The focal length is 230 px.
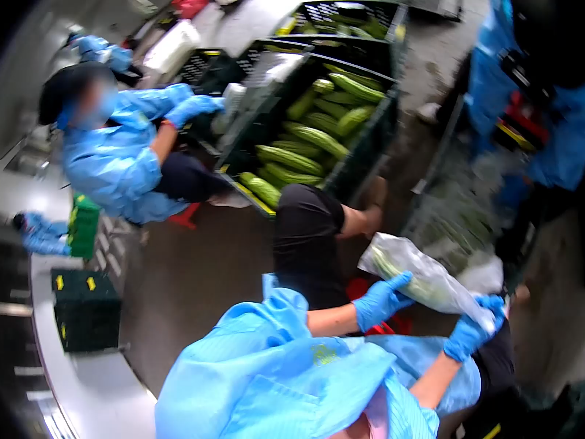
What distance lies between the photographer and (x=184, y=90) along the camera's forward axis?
0.767m

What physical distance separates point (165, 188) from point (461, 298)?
0.835 m

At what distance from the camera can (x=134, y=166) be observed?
1.785ft

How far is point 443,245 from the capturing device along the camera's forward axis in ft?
2.073

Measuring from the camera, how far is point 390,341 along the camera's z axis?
395mm

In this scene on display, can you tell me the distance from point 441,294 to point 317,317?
0.262m

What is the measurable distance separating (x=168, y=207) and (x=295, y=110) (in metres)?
0.608

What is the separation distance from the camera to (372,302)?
0.399 metres

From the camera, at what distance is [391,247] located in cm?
48.1

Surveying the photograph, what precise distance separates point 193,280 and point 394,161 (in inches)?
53.21

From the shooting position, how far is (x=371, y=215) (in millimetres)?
685

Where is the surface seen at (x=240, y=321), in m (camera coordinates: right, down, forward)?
(-0.076, 0.146, 0.295)

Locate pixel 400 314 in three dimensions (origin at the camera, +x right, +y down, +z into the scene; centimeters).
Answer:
(37.3, 33.2, 66.9)

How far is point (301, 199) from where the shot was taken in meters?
0.464

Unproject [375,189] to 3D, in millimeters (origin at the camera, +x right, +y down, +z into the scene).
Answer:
(304, -111, 785)

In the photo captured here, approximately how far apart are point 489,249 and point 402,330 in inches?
15.84

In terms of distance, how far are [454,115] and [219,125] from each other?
3.174ft

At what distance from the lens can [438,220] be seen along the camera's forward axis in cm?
64.4
